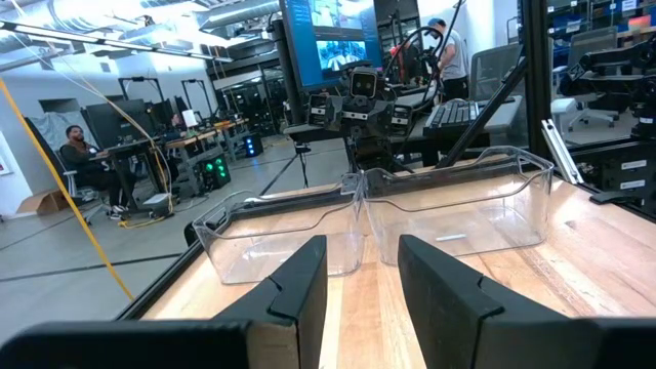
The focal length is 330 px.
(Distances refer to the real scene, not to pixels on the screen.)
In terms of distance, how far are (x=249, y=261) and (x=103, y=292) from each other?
2.728 meters

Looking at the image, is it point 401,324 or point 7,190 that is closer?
point 401,324

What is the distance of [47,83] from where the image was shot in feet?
15.558

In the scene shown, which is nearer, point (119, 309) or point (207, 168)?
point (119, 309)

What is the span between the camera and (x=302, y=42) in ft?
3.697

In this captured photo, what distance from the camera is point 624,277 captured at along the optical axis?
0.355 meters

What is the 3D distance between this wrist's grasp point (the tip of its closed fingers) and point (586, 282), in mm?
379

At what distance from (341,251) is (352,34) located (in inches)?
43.09

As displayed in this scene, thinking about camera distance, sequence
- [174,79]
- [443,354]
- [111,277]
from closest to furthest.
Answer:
[443,354]
[111,277]
[174,79]

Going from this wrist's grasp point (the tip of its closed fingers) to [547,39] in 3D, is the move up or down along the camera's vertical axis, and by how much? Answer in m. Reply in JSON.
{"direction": "up", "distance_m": 0.309}

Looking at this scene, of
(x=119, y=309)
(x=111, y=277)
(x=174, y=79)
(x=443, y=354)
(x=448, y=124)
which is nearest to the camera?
(x=443, y=354)

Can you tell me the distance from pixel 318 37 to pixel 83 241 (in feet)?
13.748

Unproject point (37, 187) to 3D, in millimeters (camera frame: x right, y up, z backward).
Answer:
(-4649, 10, -5202)

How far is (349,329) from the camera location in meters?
0.373

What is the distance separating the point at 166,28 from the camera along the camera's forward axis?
5329 mm

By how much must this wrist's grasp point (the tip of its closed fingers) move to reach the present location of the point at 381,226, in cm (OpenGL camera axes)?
(6.1, -3.4, -35.0)

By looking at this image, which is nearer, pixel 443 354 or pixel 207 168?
pixel 443 354

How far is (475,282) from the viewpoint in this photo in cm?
7.1

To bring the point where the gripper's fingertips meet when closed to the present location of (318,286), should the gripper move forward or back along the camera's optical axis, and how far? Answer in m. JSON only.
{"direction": "back", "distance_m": 0.029}

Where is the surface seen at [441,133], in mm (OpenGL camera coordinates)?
(308, 150, -923)

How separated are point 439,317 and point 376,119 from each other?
509 mm

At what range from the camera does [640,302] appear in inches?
12.58

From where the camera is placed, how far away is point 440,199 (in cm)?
68.2

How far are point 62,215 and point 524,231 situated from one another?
21.861 ft

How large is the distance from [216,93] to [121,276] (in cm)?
375.0

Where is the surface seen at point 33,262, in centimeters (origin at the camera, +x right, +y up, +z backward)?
(-324.0, -82.0, -357.8)

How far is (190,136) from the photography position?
4.813 m
